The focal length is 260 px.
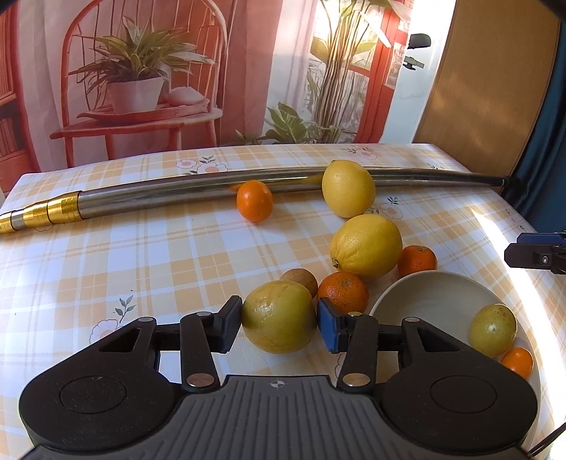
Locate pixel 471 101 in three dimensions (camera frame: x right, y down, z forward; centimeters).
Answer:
(50.1, -35.9, 47.7)

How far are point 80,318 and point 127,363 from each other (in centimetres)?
14.1

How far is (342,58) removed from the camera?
1.835ft

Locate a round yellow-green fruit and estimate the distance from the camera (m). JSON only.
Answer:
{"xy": [278, 311], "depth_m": 0.132}

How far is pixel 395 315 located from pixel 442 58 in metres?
0.675

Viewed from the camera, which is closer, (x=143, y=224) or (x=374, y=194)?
(x=143, y=224)

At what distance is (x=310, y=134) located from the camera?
0.704 m

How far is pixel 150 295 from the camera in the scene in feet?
0.591

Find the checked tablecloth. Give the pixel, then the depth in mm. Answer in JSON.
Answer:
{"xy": [142, 269], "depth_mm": 195}

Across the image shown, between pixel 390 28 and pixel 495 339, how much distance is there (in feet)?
2.518

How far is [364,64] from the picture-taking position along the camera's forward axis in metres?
0.579

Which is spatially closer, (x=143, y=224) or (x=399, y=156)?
(x=143, y=224)

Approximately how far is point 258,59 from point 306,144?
11.95 inches

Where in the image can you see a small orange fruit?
(517, 362)

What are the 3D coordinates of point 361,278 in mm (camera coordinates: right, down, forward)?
(64, 30, 195)

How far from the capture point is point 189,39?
437 millimetres

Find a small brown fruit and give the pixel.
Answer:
(301, 280)

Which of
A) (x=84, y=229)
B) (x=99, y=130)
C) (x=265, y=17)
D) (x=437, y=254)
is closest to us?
(x=84, y=229)

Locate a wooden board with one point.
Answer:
(488, 81)

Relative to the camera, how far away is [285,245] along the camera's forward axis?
23.8cm

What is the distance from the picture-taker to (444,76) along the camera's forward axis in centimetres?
48.6

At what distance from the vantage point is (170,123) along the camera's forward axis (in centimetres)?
57.1

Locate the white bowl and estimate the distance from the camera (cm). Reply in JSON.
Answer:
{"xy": [435, 304], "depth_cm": 19.9}
